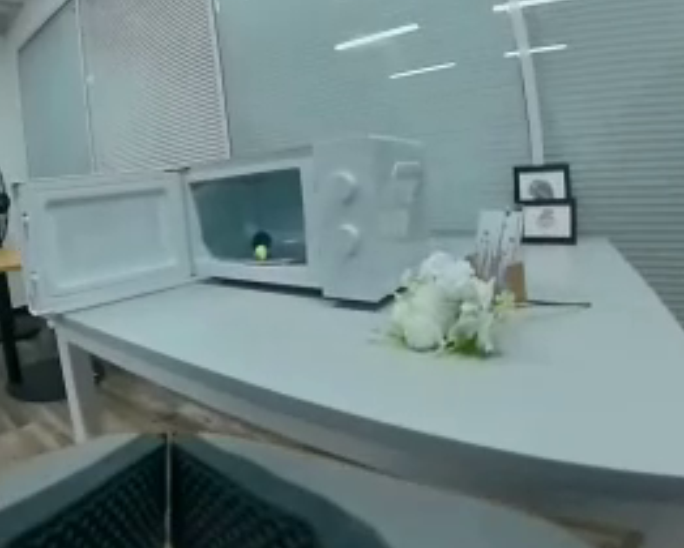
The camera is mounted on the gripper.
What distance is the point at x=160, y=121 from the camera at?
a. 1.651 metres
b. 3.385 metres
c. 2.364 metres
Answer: a
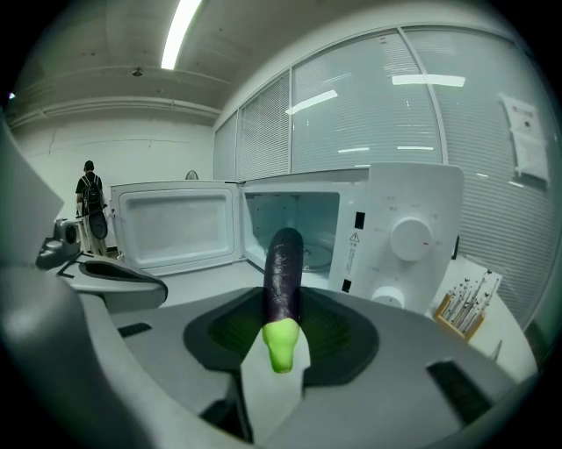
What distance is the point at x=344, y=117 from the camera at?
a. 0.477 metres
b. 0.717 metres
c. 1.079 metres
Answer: b
